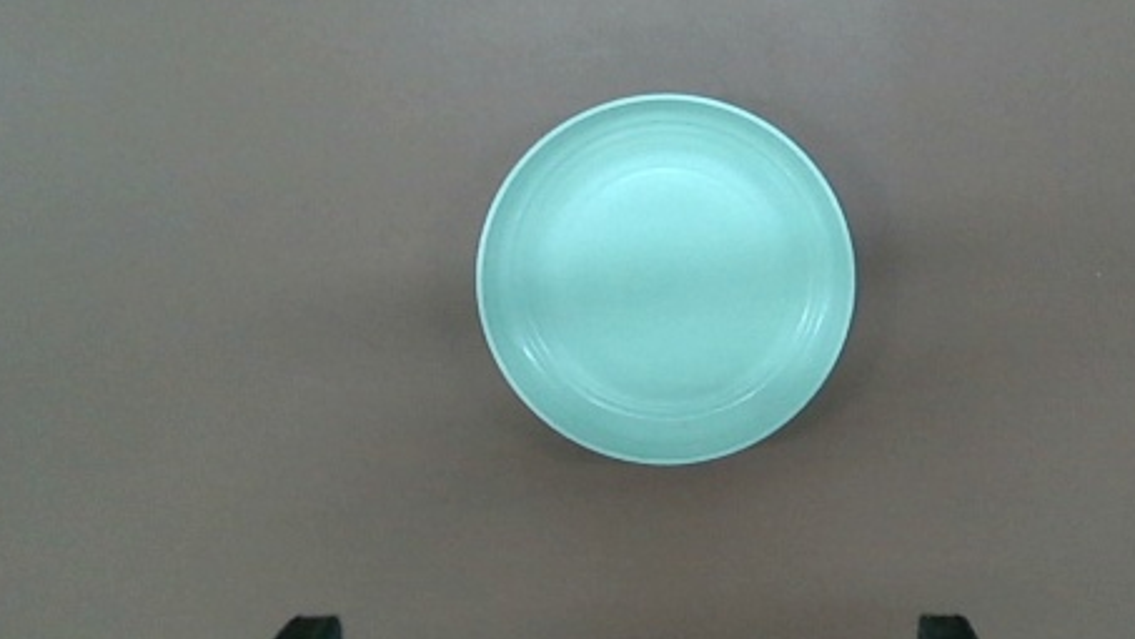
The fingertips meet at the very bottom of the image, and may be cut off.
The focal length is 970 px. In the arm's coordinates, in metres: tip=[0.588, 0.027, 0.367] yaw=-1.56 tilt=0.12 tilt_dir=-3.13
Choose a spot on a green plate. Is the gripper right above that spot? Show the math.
Green plate: pixel (667, 256)
Going straight down, the gripper lands at: (675, 243)
Error right in the picture ≈ -0.004 m
Error up in the picture ≈ -0.007 m
Picture right, in the arm's axes = (cos(yaw), sin(yaw)) = (cos(-1.56), sin(-1.56)) = (0.011, -1.000)
Picture up, in the arm's axes = (-sin(yaw), cos(yaw)) = (1.000, 0.011)
Move = error right × picture right + error up × picture up = -0.004 × (0.011, -1.000) + (-0.007) × (1.000, 0.011) = (-0.007, 0.004) m
Target = tip + move = (0.588, 0.027) + (-0.007, 0.004) = (0.581, 0.031) m
Distance to move = √((-0.007)² + 0.004²) = 0.008 m
Lined up (within 0.02 m)? 0.008 < 0.02, so yes
